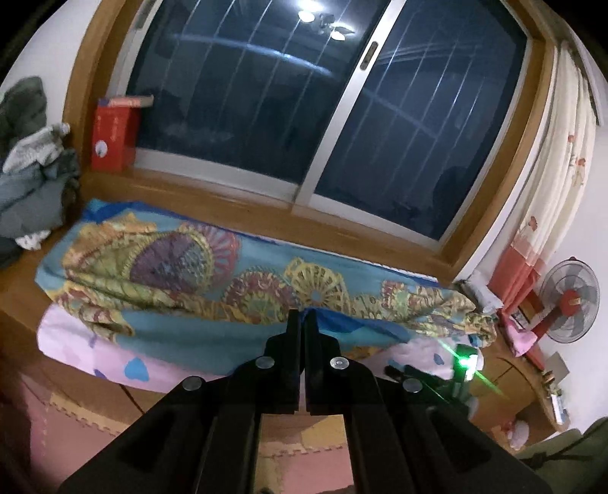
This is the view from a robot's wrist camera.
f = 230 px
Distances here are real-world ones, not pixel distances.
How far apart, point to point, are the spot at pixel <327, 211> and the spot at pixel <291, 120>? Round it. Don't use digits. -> thirty-two centimetres
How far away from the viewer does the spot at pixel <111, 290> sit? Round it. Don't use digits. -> thirty-four centimetres
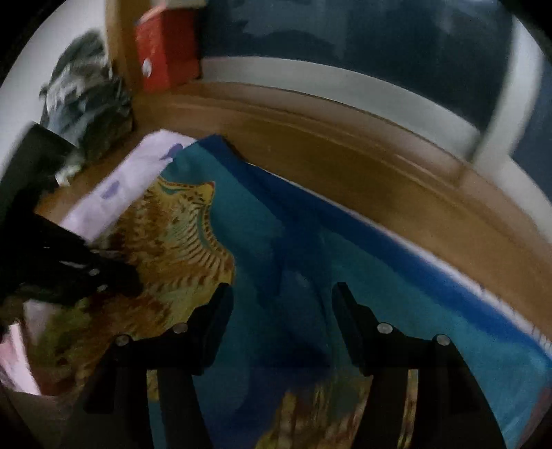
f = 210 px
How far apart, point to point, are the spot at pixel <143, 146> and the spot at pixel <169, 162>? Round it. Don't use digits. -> ten centimetres
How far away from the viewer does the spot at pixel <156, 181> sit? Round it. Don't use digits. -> twenty-two centimetres
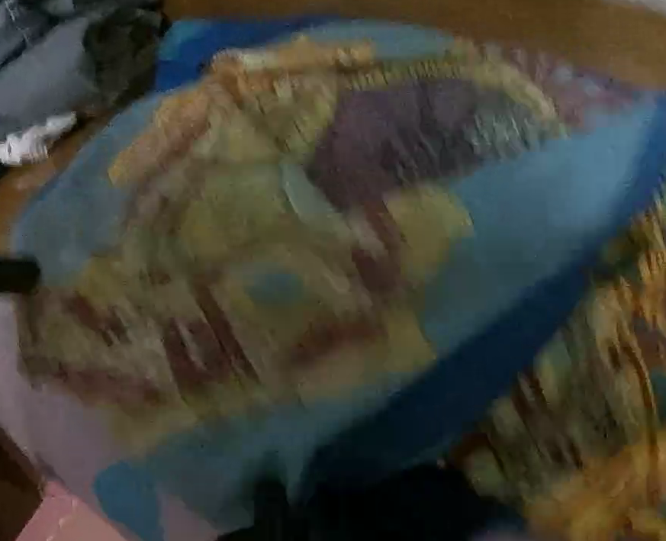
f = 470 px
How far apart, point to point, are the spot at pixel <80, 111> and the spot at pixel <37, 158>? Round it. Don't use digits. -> seven centimetres
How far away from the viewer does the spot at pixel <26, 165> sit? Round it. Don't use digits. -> forty-three centimetres
